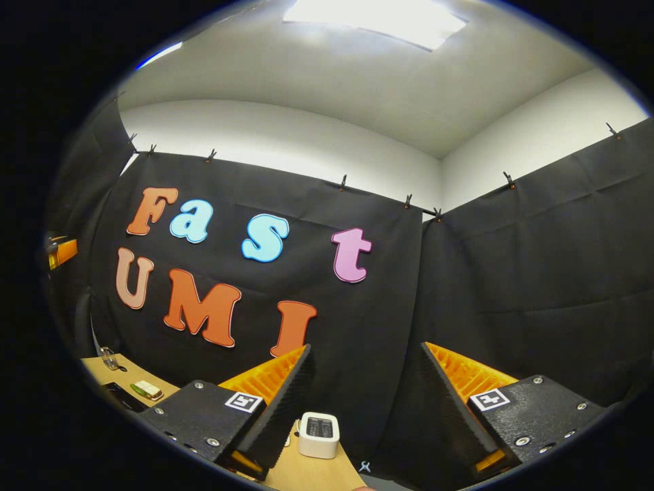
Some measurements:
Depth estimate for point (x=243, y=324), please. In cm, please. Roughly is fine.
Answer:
77 centimetres
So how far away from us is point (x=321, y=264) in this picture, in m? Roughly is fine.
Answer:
0.88 metres
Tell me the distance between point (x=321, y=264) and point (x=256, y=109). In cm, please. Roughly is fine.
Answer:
201 centimetres
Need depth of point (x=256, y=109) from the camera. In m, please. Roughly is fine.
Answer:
1.79 metres
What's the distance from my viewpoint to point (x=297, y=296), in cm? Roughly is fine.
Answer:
83 centimetres
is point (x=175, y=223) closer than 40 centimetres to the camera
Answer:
No
